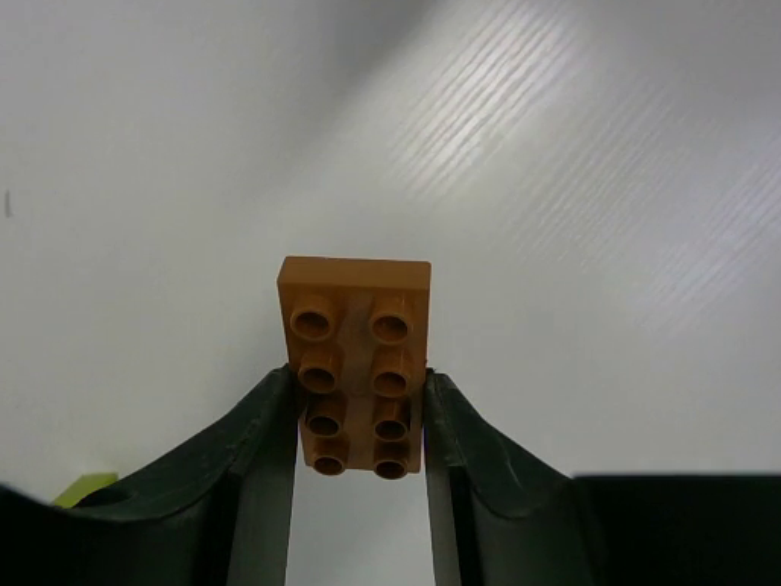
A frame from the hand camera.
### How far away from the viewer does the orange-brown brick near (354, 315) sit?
~0.125 m.

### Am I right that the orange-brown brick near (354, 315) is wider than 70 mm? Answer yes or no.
No.

